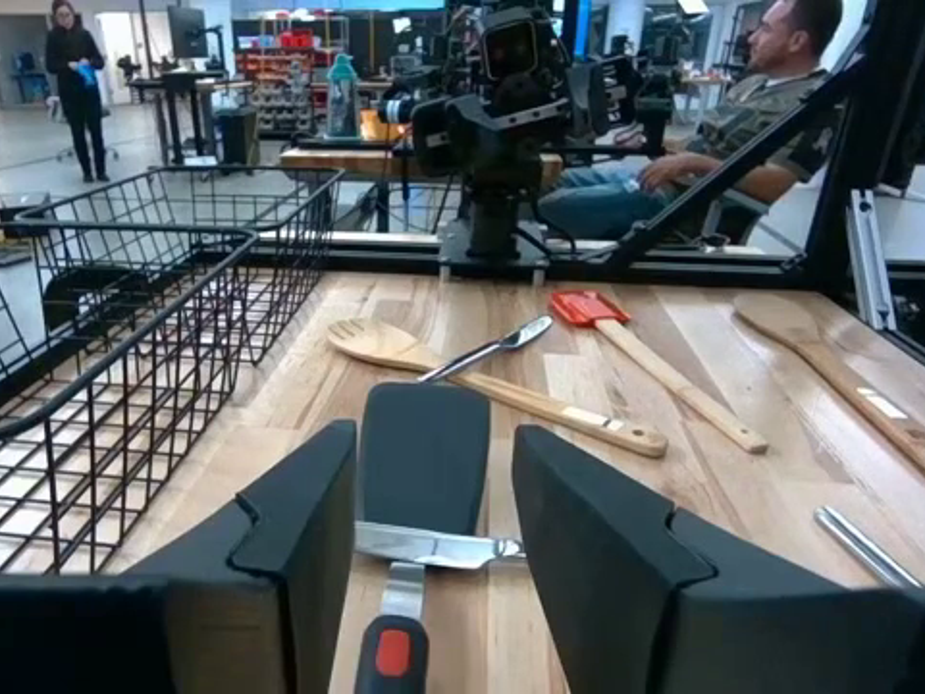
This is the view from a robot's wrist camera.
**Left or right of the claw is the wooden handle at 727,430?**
Right

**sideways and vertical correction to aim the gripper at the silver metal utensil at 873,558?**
0.215 m right, 0.132 m down

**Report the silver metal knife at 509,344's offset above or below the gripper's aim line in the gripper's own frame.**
0.106 m down

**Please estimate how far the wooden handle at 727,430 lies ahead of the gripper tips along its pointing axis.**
0.243 m

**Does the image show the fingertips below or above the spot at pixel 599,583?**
Above

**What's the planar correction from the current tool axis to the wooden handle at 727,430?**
0.196 m right, 0.119 m down

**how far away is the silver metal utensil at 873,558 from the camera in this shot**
0.286 m

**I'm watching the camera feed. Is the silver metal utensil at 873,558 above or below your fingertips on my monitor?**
Below

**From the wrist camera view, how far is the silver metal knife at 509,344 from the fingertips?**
0.390 m

